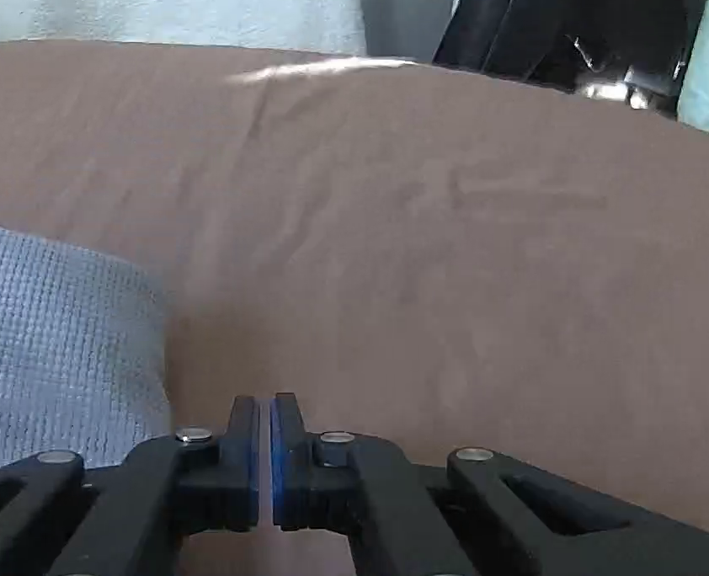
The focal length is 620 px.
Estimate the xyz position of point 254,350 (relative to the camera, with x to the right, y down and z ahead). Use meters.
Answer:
(-0.035, 0.022, 0.222)

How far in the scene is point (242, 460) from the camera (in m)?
0.101

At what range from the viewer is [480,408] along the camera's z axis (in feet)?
0.683

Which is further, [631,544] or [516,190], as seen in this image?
[516,190]

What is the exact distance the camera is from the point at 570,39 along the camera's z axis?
852 mm

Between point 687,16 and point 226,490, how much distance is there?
3.298 ft

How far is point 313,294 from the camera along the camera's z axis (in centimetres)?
24.9

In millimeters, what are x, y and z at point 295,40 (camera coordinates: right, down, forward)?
(-65, -298, 722)

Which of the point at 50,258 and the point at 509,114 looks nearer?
the point at 50,258

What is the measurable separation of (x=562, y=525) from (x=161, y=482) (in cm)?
5.7

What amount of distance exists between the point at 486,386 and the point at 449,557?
0.155m

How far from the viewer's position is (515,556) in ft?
0.230

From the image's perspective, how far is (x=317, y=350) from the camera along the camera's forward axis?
225 mm

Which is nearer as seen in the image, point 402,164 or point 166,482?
point 166,482

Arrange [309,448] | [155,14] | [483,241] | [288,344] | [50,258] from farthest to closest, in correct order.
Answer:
[155,14] → [483,241] → [288,344] → [50,258] → [309,448]

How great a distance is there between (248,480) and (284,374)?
11.9 centimetres

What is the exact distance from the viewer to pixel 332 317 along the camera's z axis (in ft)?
0.783

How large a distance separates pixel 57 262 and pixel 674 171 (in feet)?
1.154

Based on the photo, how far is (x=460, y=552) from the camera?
0.067 m

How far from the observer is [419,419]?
7.98 inches

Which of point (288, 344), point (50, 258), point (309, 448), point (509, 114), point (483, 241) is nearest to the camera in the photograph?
point (309, 448)

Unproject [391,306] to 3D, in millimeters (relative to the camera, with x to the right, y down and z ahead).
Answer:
(15, 7, 246)

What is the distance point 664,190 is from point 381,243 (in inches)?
7.31
